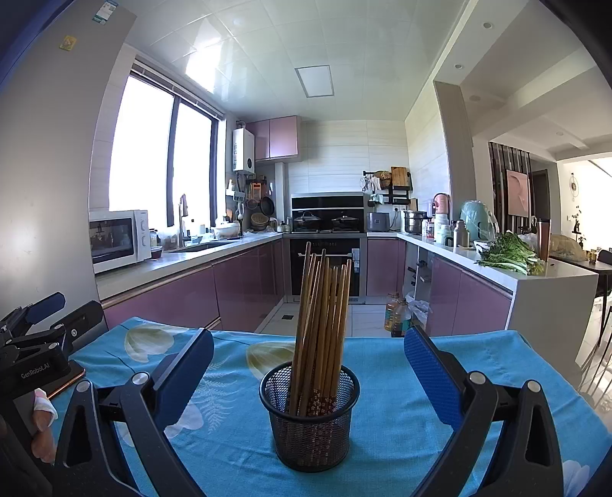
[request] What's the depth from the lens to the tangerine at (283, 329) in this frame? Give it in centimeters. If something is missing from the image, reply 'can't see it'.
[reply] can't see it
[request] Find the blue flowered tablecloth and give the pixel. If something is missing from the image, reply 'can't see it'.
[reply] (383, 382)
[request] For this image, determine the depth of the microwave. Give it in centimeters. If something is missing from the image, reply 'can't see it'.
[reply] 76
